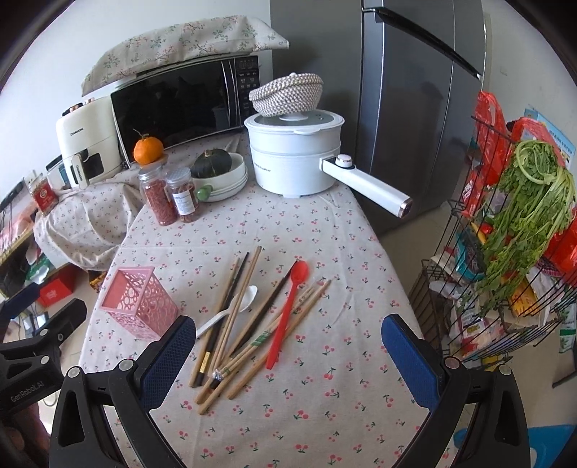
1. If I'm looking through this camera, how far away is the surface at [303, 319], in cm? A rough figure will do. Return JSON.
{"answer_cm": 31}
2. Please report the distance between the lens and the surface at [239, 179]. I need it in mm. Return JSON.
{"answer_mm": 514}
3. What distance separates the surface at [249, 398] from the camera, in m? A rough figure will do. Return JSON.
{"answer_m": 0.23}
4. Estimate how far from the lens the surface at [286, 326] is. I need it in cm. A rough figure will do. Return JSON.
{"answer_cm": 31}
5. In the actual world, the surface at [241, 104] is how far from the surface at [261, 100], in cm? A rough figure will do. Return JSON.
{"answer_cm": 19}
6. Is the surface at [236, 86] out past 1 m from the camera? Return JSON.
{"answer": false}
